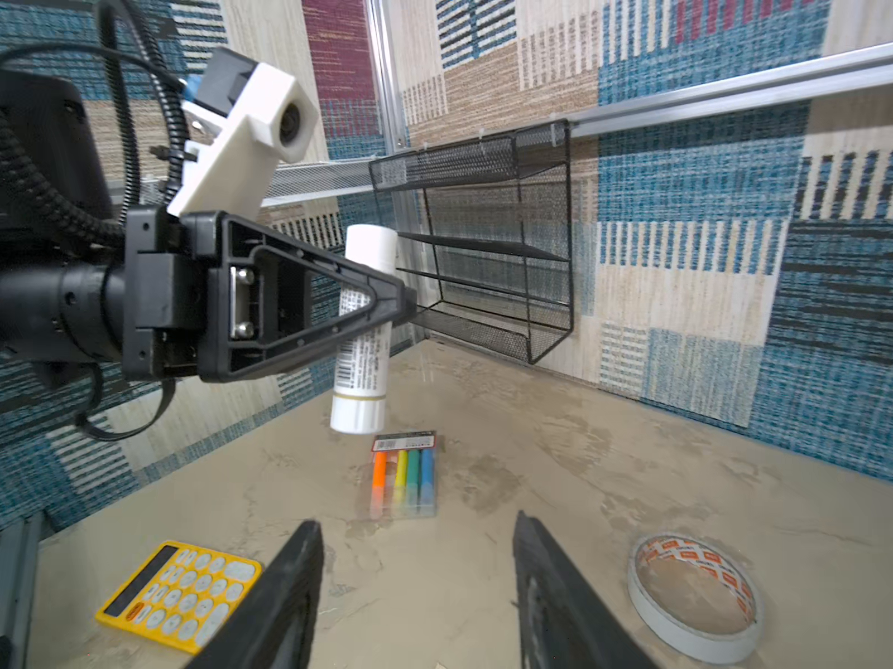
In image terms, which way, right or left, should the gripper shift to go from the tape roll over to the yellow calculator?
left
After rotating this photo by 180 degrees, is the tape roll to the right or left of the yellow calculator?
left
